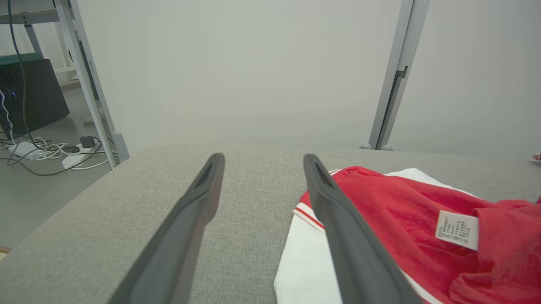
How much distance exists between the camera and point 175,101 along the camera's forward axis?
0.734m

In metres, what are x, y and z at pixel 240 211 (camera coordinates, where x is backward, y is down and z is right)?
(-0.267, 0.085, -0.038)

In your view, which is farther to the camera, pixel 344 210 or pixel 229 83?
pixel 229 83

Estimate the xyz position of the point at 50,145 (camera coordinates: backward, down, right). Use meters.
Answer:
(-1.135, -0.003, -1.255)

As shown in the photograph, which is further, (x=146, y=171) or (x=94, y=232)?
(x=146, y=171)

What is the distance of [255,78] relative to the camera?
66.4 cm

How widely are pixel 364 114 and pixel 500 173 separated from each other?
377 mm

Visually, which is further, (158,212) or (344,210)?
(158,212)

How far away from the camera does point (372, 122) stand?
0.684m

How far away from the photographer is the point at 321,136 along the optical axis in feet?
2.381

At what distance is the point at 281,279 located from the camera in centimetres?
18.6

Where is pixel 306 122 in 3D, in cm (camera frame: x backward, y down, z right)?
(-70.9, -8.0, 12.5)

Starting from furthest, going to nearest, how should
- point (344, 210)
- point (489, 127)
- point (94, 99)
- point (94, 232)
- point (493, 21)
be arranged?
point (94, 99) → point (489, 127) → point (493, 21) → point (94, 232) → point (344, 210)

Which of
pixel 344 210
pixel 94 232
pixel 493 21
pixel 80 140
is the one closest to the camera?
pixel 344 210

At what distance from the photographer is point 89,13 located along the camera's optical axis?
62.7 cm

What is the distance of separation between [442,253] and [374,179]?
99mm

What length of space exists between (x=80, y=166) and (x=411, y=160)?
1417mm

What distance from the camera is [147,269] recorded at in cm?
5.4

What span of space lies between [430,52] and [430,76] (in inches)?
2.70

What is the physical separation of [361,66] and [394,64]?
0.313ft

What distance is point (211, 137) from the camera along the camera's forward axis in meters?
0.781

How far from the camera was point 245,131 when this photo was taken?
2.474ft

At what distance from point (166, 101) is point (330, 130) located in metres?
0.588
